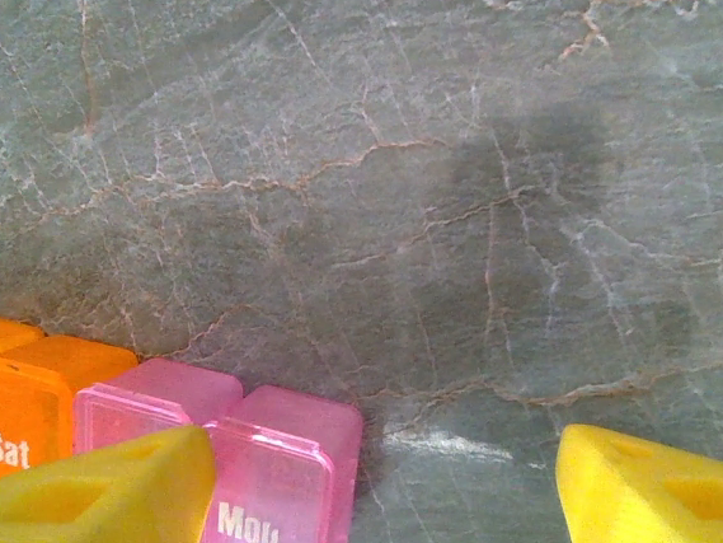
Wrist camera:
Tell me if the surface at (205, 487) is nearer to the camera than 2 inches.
no
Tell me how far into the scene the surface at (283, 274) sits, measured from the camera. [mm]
roughly 109 millimetres
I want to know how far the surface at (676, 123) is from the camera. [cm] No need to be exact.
roughly 8 centimetres
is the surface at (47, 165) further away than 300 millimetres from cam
no
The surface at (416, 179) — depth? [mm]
roughly 97 millimetres
